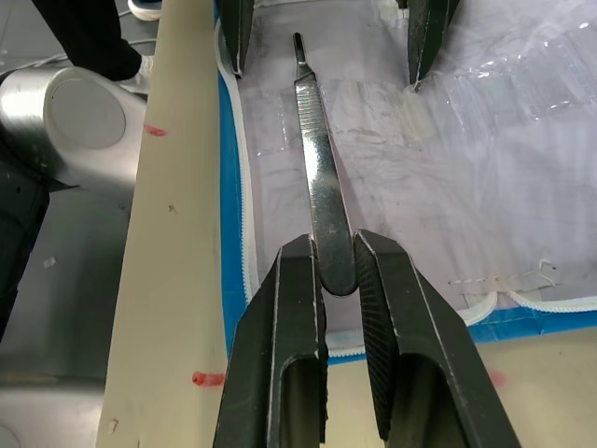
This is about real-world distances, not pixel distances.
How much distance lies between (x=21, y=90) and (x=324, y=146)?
10.42 inches

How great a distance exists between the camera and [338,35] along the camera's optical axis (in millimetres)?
165

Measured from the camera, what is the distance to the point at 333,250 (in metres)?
0.101

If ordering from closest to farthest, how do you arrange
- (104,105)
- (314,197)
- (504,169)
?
1. (314,197)
2. (504,169)
3. (104,105)

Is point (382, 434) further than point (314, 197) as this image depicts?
No

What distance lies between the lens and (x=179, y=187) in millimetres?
147

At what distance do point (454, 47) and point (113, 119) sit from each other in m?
0.272

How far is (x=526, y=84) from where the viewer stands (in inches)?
5.56

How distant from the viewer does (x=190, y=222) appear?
142mm

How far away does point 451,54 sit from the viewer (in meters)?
0.153

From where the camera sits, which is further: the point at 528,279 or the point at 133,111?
the point at 133,111

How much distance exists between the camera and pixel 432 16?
142mm

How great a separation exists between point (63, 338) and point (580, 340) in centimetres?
89.1

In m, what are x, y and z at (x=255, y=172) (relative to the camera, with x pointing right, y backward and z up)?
(-0.016, -0.143, 0.018)

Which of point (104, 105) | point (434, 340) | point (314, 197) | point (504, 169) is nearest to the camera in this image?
point (434, 340)

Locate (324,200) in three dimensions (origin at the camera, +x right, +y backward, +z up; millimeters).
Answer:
(8, -114, 6)

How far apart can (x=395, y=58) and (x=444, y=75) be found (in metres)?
0.022

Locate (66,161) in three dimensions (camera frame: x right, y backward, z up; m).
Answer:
(-0.174, -0.276, 0.044)

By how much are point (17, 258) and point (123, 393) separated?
19.6 centimetres

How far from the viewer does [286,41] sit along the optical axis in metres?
0.164

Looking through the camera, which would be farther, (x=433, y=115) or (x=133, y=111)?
(x=133, y=111)

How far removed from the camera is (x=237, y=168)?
144 mm

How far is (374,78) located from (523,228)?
8.4 cm
